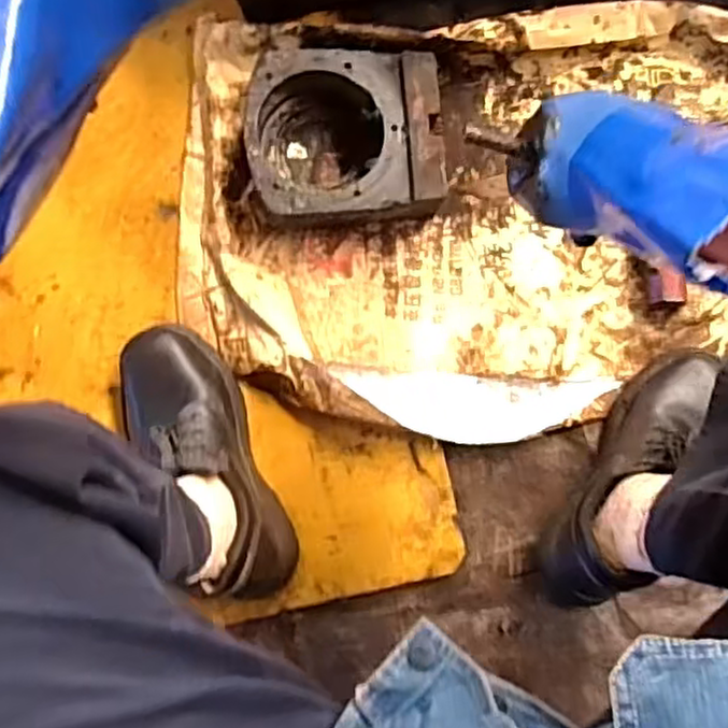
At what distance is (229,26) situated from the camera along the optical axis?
0.737 metres

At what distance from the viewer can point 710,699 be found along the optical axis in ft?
0.769

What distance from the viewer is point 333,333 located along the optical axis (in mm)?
754

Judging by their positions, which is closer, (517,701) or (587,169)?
(587,169)

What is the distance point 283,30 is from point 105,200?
25.1cm

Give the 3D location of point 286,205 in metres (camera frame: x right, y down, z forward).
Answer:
(-0.070, -0.147, 0.702)

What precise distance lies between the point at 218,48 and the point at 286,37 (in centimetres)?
7.2

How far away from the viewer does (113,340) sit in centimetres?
80.2

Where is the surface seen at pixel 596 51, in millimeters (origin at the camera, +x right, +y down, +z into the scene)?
(242, -327, 755)

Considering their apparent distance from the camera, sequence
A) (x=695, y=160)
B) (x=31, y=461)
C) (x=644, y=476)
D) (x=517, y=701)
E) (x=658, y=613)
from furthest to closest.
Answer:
(x=658, y=613), (x=644, y=476), (x=517, y=701), (x=31, y=461), (x=695, y=160)

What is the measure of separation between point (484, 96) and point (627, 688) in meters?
0.648

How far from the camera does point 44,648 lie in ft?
1.151

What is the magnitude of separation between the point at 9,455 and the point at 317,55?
1.618 ft

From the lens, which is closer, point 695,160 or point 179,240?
point 695,160

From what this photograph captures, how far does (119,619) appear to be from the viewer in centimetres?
38.1

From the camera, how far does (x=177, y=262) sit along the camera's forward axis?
791 millimetres

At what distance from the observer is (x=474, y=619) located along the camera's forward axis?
757 millimetres

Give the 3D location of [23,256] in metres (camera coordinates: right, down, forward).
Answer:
(-0.342, -0.112, 0.801)

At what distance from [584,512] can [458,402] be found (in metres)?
0.160

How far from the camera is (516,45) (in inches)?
28.71

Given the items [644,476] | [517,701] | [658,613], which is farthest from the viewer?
[658,613]

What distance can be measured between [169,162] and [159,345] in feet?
0.644
